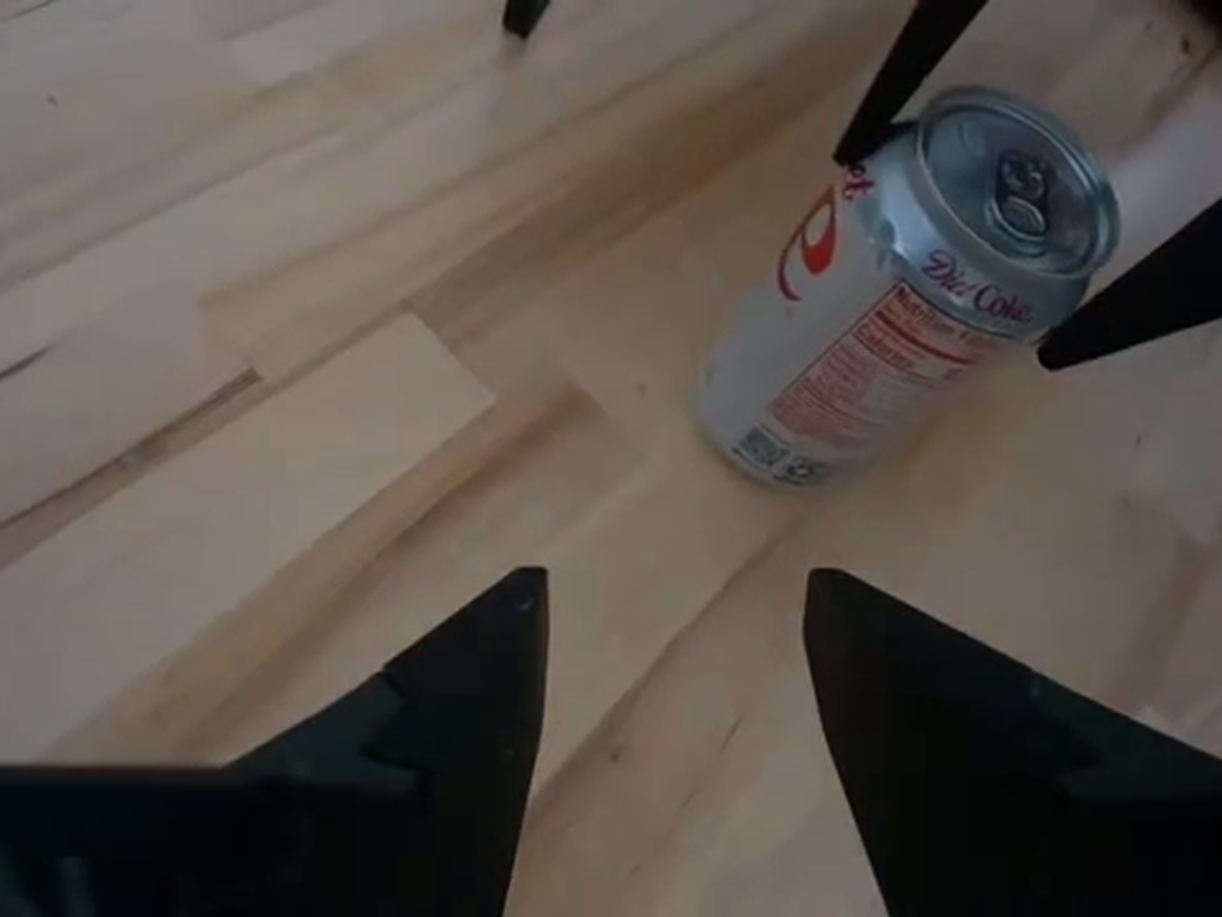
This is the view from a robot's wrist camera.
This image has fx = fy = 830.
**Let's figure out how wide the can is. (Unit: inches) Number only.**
2.2

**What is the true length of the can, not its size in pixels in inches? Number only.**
5.0

